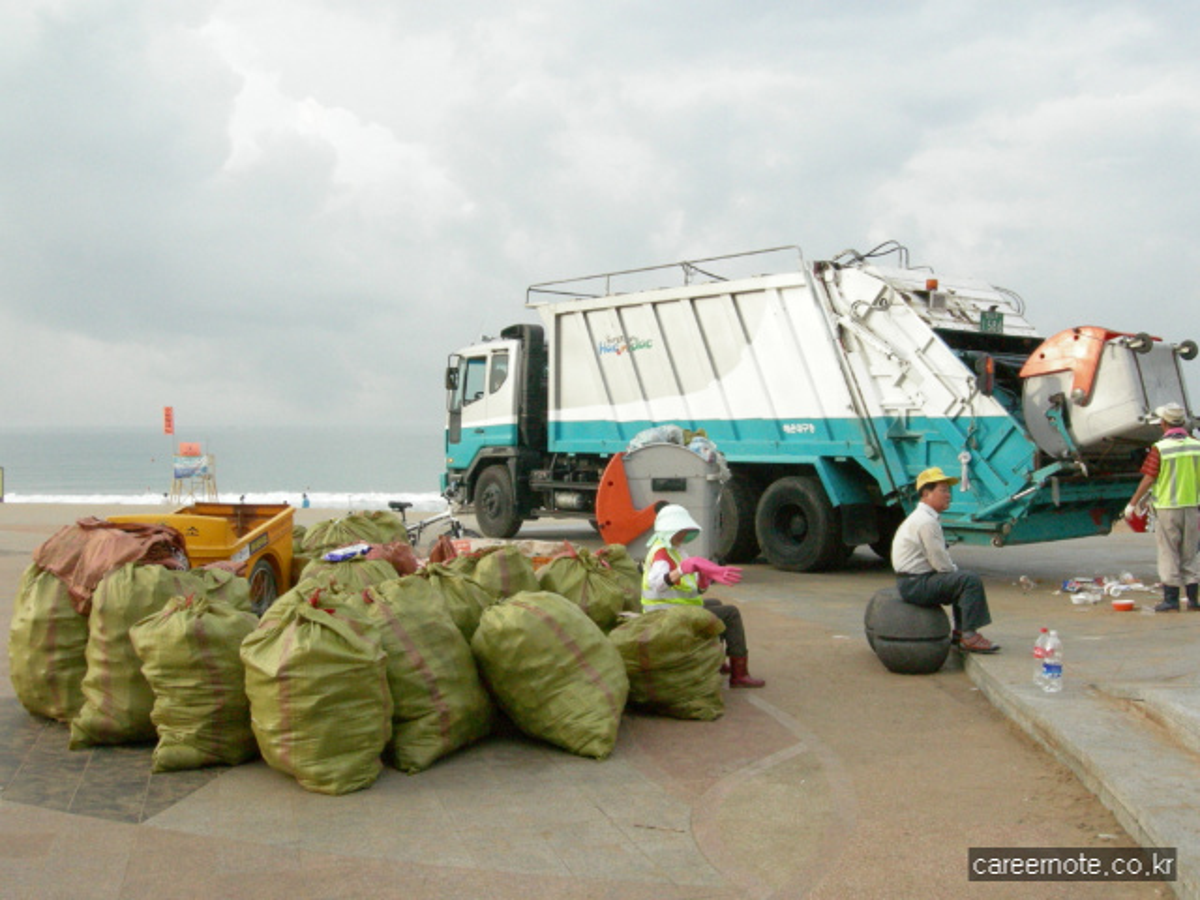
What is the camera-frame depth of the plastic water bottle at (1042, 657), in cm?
597.3
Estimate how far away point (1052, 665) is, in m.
5.85
